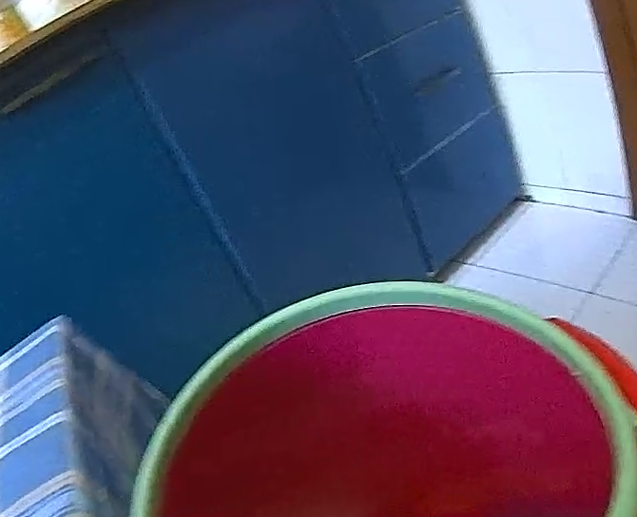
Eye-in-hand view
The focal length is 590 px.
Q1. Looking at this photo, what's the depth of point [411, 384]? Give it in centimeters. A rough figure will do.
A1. 36

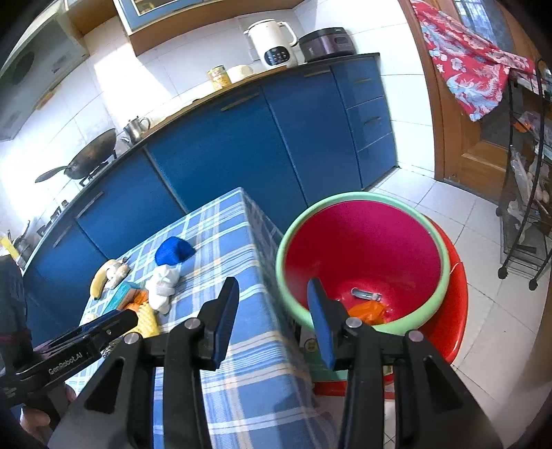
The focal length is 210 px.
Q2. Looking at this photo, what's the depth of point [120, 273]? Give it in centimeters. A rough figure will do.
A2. 41

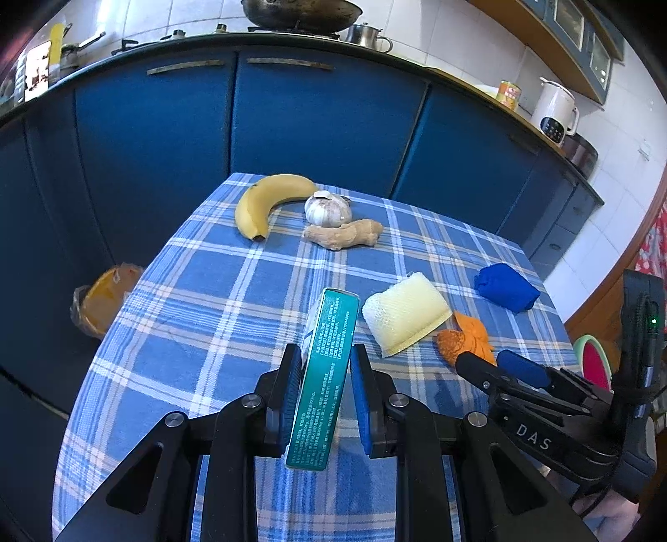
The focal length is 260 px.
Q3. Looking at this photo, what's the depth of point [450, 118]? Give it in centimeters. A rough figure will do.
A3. 44

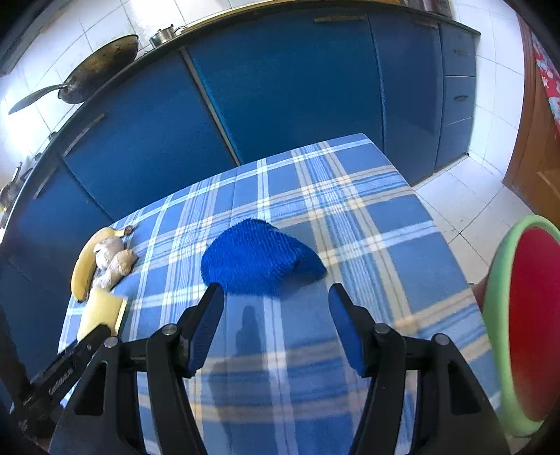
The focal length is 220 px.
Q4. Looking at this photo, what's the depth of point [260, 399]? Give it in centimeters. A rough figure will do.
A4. 11

